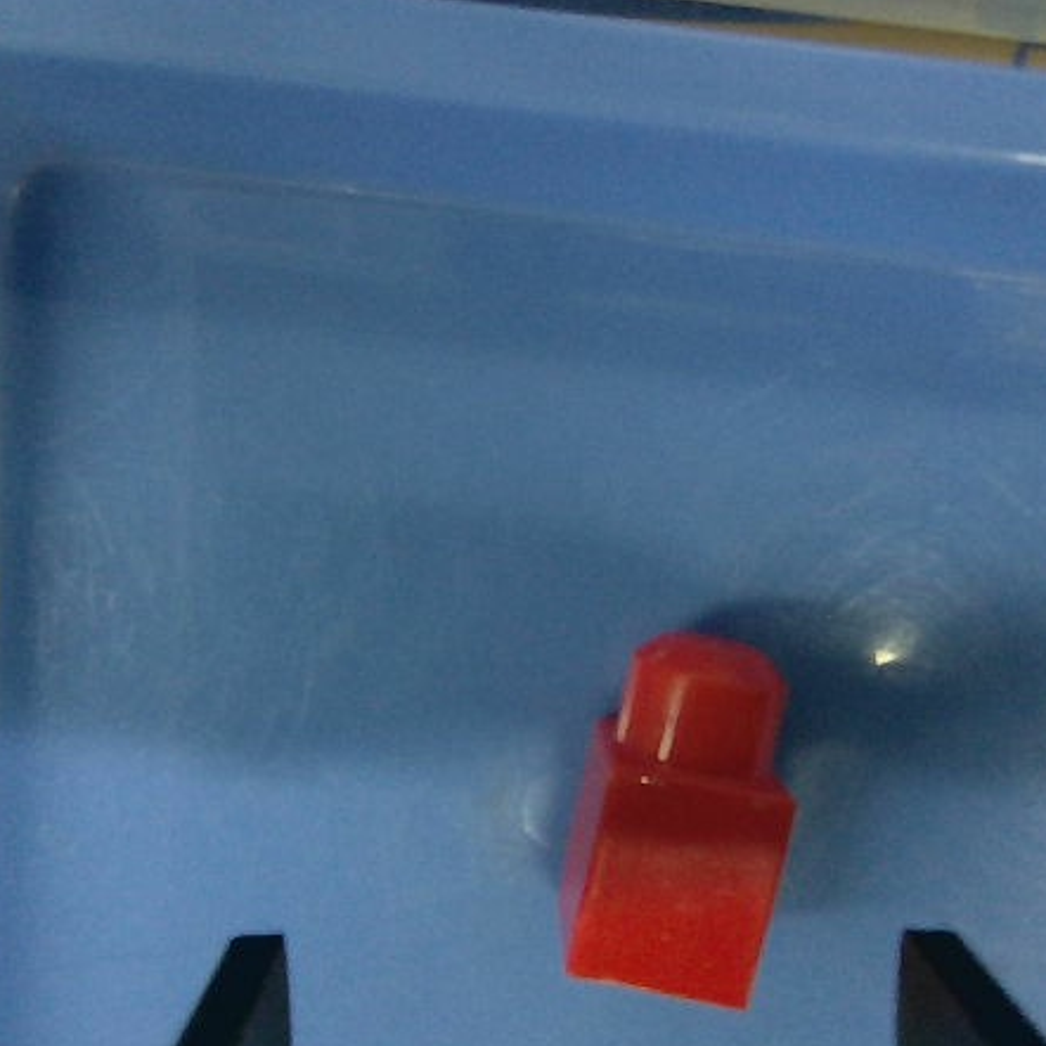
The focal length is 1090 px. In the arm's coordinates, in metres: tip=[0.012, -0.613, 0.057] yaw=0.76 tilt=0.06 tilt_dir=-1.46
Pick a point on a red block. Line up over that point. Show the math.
Red block: at (678, 819)
Going straight down, the gripper lands at: (593, 887)
Offset right in the image ≈ 0.014 m
Offset up in the image ≈ 0.012 m
Image right, in the arm's axes = (cos(yaw), sin(yaw)) = (cos(0.76), sin(0.76)) = (0.725, 0.689)
Image up, in the arm's axes = (-sin(yaw), cos(yaw)) = (-0.689, 0.725)
Move = offset right × image right + offset up × image up = 0.014 × (0.725, 0.689) + 0.012 × (-0.689, 0.725) = (0.002, 0.018) m
New position = tip + move = (0.012, -0.613) + (0.002, 0.018) = (0.014, -0.595) m
Distance to move = √(0.002² + 0.018²) = 0.018 m
Lined up already (within 0.02 m)? 0.018 < 0.02, so yes
